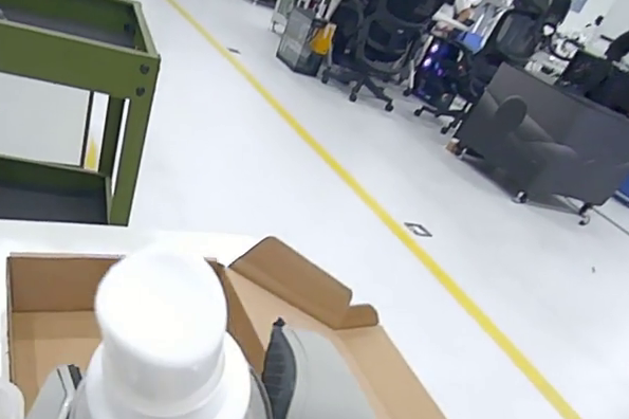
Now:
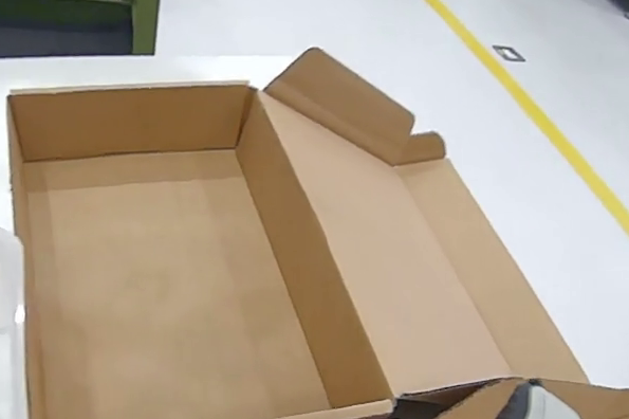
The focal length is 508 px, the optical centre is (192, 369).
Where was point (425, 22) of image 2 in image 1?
[350, 201]
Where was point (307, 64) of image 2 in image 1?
[265, 248]
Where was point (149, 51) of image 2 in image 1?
[124, 222]
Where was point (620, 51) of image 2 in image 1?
[511, 229]
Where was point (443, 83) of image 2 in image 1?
[367, 251]
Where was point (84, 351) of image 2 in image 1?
out of view
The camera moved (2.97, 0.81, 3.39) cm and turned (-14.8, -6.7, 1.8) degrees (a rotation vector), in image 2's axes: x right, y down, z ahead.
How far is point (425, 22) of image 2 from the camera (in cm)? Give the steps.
Match in image 1: (350, 201)
Lens distortion: too large to triangulate
Depth ≈ 202.5 cm
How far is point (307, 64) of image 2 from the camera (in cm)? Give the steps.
Match in image 1: (265, 248)
Lens distortion: too large to triangulate
Depth ≈ 43.4 cm
